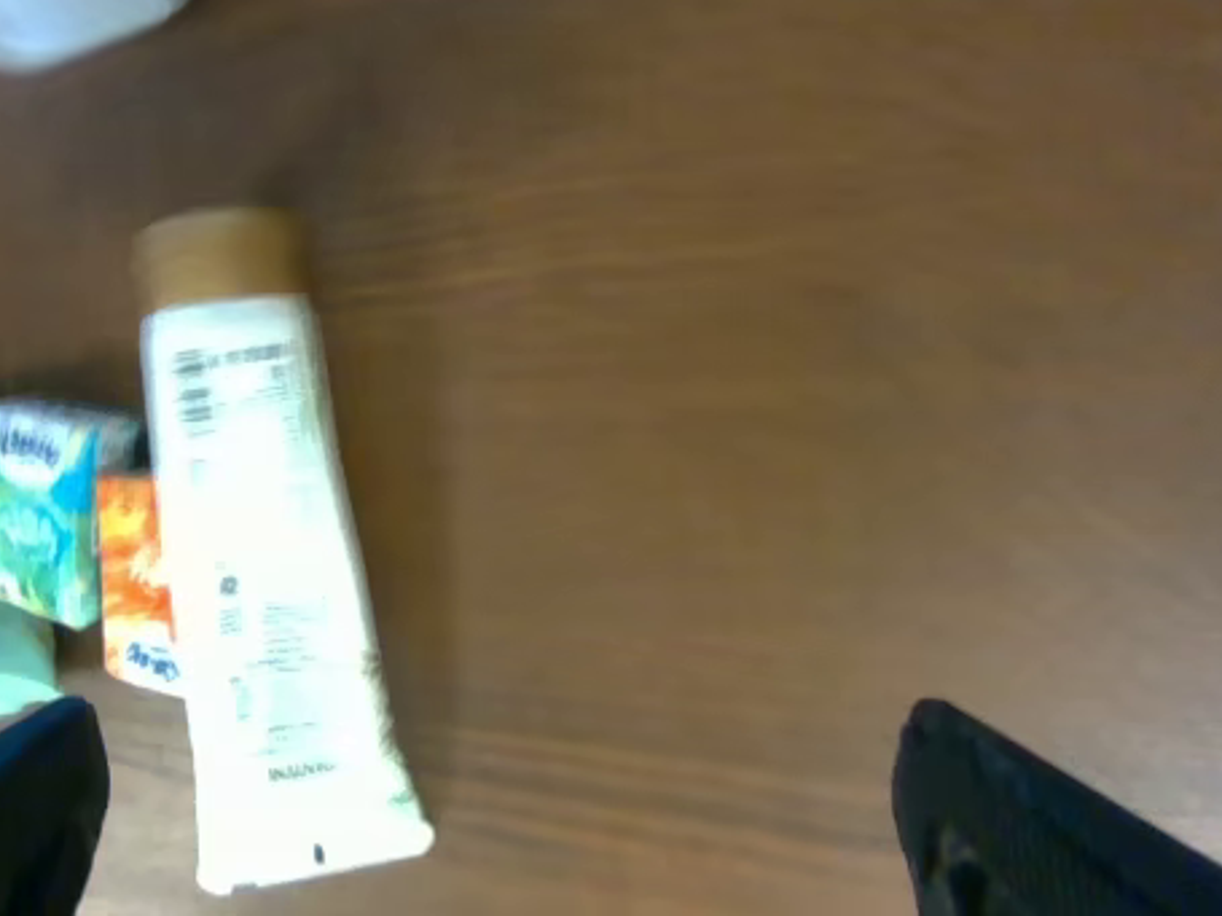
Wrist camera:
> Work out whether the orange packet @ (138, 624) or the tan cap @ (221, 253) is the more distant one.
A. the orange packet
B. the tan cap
A
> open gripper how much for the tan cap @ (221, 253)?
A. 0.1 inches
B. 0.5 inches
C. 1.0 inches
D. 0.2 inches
C
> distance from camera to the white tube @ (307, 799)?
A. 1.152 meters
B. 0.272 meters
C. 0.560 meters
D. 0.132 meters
B
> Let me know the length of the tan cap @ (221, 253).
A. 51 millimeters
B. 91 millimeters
A
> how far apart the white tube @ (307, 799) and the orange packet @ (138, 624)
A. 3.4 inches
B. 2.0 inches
A
